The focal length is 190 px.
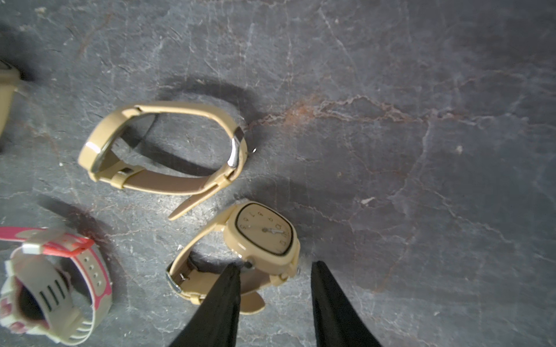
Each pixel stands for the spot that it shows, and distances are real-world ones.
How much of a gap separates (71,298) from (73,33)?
0.153 m

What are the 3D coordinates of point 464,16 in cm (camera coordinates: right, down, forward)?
(8.5, -6.3, 8.7)

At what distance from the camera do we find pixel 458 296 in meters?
0.106

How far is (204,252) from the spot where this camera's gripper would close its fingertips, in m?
0.050

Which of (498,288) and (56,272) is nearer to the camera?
(498,288)

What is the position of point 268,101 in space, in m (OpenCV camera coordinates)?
(-0.003, -0.033, 0.102)

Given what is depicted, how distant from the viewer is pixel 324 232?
0.109 meters

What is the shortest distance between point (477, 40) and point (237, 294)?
0.151 m

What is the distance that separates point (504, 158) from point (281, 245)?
4.48 inches

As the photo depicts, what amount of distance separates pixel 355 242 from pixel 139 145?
0.134 meters

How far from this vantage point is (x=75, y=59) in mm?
110

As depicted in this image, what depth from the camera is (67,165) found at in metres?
0.121

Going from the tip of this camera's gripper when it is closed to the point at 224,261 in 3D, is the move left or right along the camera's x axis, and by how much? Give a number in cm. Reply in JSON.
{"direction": "left", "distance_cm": 3.1}

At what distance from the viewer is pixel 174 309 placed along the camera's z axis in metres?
0.129

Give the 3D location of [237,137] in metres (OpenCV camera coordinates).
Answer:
(-0.017, -0.014, 0.090)

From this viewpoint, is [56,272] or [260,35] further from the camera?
[56,272]

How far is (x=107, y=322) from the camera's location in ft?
0.452

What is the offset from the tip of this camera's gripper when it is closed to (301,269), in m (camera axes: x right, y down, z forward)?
(0.016, 0.004, 0.019)

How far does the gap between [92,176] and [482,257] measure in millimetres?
197

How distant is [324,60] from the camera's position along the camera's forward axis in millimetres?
96

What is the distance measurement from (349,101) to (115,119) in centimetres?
10.5

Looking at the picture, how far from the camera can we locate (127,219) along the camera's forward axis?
0.402 feet

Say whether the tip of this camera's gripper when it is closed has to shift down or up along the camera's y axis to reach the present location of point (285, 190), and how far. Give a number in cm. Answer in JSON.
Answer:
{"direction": "up", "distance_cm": 4.0}

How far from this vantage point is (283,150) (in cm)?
10.5
